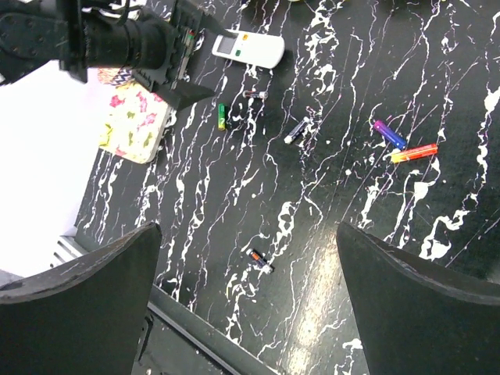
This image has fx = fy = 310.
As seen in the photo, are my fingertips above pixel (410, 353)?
Yes
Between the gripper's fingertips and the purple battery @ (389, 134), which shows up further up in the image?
The purple battery @ (389, 134)
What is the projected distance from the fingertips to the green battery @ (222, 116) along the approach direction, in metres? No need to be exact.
Around 0.33 m
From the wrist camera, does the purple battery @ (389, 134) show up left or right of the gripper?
Right
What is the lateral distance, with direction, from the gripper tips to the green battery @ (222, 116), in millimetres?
Left: 46 mm
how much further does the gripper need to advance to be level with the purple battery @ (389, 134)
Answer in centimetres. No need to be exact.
Around 18 cm
